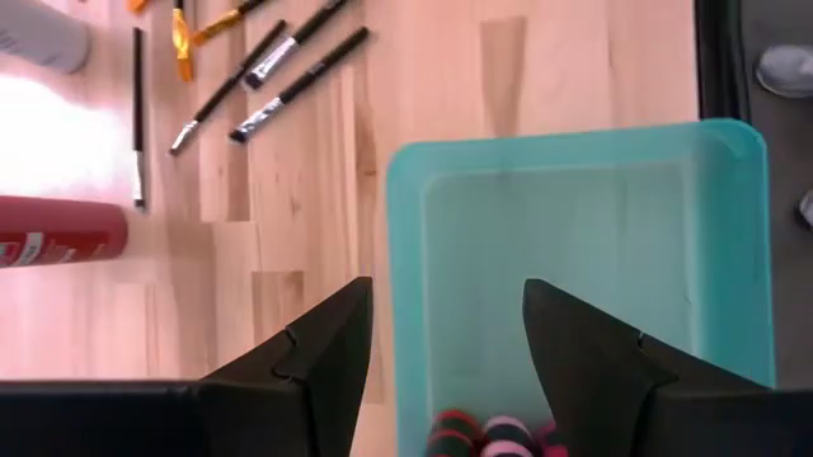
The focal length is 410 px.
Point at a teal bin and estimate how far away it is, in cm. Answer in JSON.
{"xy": [619, 213], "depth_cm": 26.8}
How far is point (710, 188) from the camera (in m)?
0.254
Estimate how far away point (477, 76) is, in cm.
28.7
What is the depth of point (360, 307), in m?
0.090
